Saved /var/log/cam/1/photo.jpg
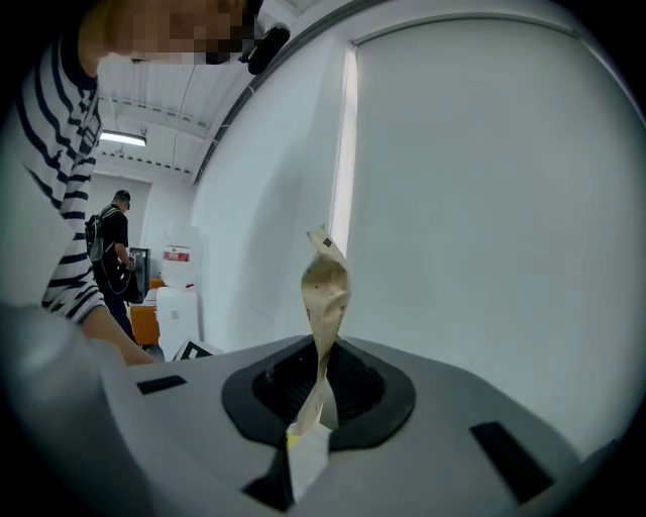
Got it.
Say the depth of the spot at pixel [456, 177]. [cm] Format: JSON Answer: {"answer_cm": 24.6}
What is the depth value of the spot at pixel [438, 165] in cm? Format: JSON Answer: {"answer_cm": 27.0}
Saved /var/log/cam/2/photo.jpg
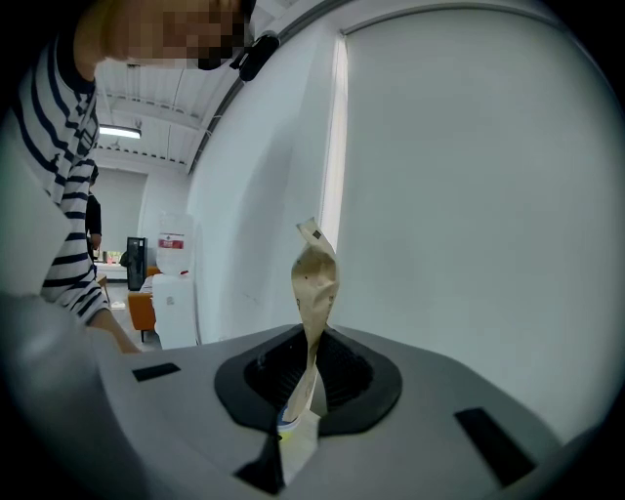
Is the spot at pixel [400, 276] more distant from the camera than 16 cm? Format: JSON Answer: {"answer": true}
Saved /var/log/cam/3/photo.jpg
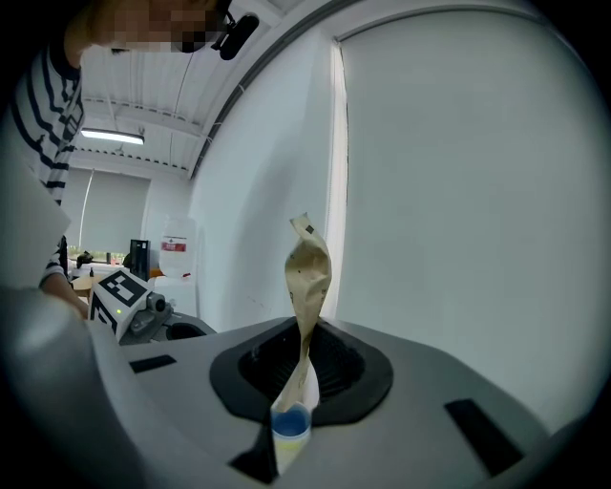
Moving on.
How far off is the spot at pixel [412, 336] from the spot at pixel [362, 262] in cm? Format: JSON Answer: {"answer_cm": 19.9}
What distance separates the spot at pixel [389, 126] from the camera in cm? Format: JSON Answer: {"answer_cm": 29.7}
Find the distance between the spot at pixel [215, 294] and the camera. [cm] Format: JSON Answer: {"answer_cm": 57.9}
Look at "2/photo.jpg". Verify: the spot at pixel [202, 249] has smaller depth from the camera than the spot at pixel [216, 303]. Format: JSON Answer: {"answer": false}
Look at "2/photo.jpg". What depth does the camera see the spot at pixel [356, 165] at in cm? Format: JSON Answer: {"answer_cm": 35.5}
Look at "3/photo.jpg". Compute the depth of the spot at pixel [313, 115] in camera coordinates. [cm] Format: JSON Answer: {"answer_cm": 30.3}
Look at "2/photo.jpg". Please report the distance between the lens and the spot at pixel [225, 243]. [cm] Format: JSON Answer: {"answer_cm": 49.9}
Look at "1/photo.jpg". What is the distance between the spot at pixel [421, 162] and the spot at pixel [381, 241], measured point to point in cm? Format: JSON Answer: {"answer_cm": 22.2}
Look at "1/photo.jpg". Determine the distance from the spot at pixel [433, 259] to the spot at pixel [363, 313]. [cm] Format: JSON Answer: {"answer_cm": 20.0}
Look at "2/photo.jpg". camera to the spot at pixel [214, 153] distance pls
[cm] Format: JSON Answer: {"answer_cm": 97.3}
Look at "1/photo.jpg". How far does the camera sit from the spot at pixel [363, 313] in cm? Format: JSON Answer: {"answer_cm": 35.2}
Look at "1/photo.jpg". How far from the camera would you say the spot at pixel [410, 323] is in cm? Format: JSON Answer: {"answer_cm": 28.5}
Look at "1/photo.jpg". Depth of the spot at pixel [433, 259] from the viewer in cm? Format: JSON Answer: {"answer_cm": 27.2}
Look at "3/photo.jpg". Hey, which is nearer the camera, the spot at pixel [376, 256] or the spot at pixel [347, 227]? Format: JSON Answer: {"answer": "spot at pixel [376, 256]"}
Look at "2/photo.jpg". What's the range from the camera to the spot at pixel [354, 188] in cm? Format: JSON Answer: {"answer_cm": 35.5}
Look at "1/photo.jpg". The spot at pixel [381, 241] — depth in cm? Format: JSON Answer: {"answer_cm": 34.5}
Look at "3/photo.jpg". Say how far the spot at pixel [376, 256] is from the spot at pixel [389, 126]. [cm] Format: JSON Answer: {"answer_cm": 35.4}
